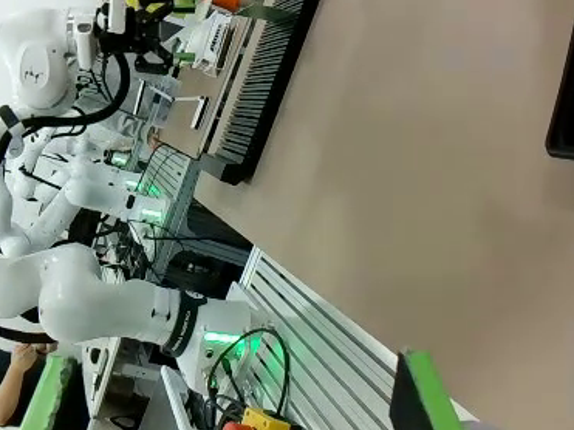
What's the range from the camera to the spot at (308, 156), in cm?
Its depth is about 71.7cm.
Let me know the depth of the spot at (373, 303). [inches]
Roughly 19.3in from the viewpoint.
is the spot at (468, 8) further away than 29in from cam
no
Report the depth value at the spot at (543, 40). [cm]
Around 38.5cm.
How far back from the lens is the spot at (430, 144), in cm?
That's 49.0cm.
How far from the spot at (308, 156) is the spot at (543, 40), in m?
0.378m
